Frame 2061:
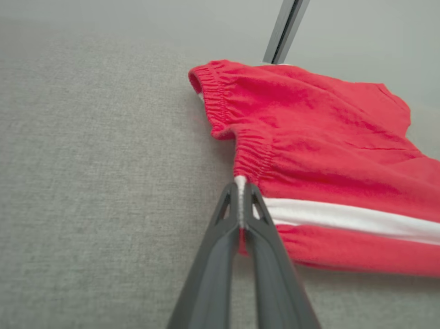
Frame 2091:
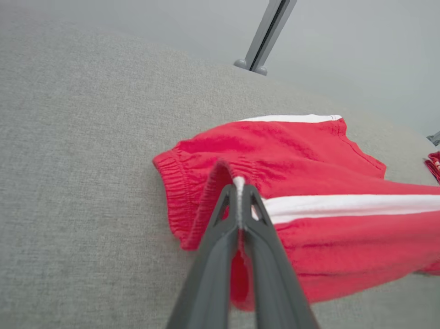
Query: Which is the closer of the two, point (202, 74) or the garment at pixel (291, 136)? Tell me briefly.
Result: the garment at pixel (291, 136)
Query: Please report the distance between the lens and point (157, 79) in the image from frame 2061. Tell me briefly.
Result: Point (157, 79) in the image from frame 2061 sits about 252 mm away.
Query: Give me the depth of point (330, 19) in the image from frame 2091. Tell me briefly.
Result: It's 628 mm away.
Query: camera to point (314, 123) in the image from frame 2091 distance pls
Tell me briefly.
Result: 340 mm.
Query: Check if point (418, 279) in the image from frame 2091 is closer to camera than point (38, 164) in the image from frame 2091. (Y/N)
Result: N
